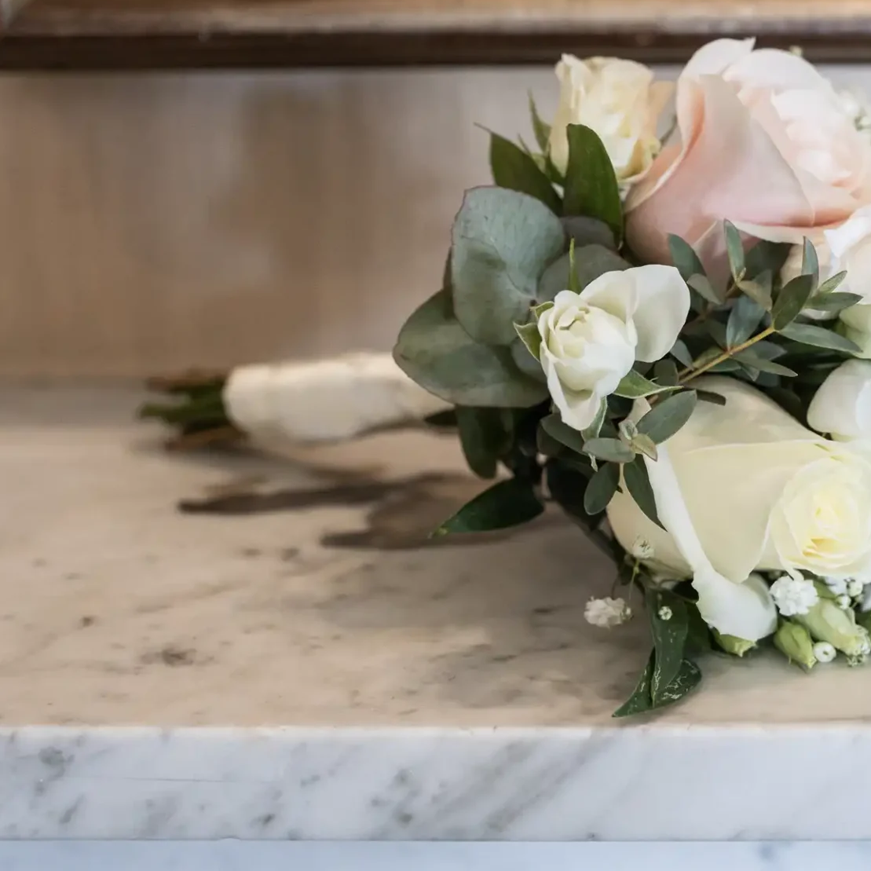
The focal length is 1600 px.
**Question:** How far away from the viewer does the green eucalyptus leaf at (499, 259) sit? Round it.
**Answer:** around 16 inches

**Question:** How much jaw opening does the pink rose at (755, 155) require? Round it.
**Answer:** around 2 inches

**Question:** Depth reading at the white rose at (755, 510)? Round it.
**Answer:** around 15 inches

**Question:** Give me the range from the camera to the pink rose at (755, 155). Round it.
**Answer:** around 16 inches

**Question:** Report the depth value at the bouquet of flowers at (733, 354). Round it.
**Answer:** around 15 inches

